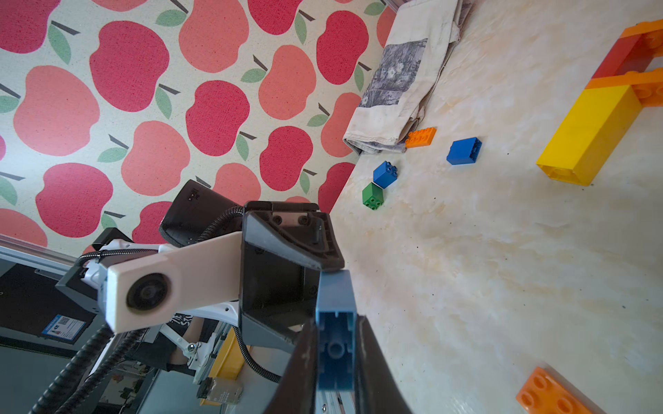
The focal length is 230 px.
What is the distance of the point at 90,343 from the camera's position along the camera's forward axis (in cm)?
10.2

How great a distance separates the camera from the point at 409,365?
29.0 centimetres

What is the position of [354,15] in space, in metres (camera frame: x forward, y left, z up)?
(0.658, -0.061, 0.489)

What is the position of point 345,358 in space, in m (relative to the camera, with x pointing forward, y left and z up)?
(0.088, -0.005, -0.056)

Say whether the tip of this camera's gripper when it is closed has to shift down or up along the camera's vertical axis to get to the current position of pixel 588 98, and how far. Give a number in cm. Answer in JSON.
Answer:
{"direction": "up", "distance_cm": 14.0}

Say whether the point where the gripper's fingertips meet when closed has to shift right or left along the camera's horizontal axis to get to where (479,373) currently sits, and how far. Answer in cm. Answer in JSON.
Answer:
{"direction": "right", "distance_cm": 14.2}

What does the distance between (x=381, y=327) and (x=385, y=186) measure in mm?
259

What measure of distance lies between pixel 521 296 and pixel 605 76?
206 millimetres

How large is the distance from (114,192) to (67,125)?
6.53 inches

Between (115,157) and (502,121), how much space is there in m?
0.830

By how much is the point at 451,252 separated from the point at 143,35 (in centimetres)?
77.3

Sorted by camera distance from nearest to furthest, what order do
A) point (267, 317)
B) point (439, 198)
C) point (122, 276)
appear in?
point (122, 276) < point (267, 317) < point (439, 198)

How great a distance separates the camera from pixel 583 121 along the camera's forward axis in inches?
8.42

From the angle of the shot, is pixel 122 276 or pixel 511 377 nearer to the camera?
pixel 122 276

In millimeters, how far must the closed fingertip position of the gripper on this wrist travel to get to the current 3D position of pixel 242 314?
84

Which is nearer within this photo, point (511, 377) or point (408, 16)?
point (511, 377)

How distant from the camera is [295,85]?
66.1 cm

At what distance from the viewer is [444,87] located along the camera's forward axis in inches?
18.67

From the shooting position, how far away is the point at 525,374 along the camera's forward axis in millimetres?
198

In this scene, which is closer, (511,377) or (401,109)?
(511,377)

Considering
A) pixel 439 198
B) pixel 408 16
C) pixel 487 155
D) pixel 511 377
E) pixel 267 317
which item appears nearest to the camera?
pixel 267 317

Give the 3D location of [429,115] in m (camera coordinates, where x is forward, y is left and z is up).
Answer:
(0.479, -0.199, 0.164)

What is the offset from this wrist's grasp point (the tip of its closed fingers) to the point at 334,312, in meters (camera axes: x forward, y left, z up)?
(-0.006, 0.000, 0.010)

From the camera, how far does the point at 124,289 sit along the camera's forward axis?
10.6 cm

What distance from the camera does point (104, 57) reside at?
531 millimetres

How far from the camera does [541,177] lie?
0.253m

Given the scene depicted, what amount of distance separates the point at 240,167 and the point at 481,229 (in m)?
0.608
